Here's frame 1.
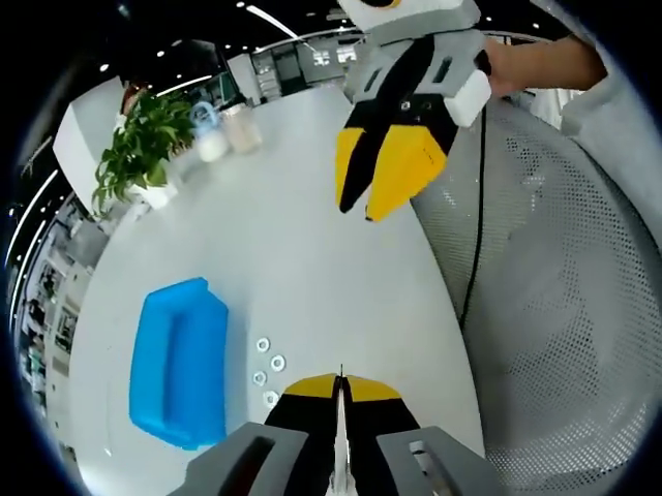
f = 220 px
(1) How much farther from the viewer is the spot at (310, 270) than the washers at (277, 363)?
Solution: Just about 2.1 inches.
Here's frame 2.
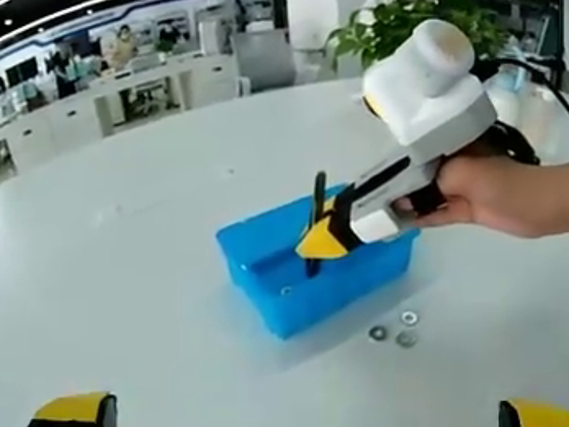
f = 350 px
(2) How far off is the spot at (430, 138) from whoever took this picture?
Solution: I'd say 7.3 inches.
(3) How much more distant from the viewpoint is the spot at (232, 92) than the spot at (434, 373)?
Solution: 86.2 inches.
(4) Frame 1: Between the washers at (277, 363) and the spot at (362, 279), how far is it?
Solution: 4.6 inches or so.
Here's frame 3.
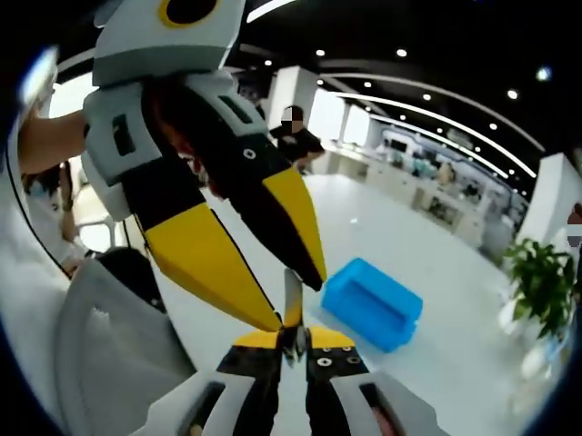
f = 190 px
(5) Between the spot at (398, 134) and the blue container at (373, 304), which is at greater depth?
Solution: The spot at (398, 134) lies farther out.
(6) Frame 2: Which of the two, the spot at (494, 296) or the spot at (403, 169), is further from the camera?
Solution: Farther: the spot at (494, 296)
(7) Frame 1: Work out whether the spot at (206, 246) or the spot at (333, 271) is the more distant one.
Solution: The spot at (206, 246).
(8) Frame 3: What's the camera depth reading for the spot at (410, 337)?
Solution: It's roughly 8.7 inches from the lens.
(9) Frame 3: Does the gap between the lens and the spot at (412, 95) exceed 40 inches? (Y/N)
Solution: Y
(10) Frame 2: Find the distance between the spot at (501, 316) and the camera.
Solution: Somewhere near 10.5 inches.
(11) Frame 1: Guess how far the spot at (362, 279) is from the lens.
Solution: The depth is 8.7 inches.
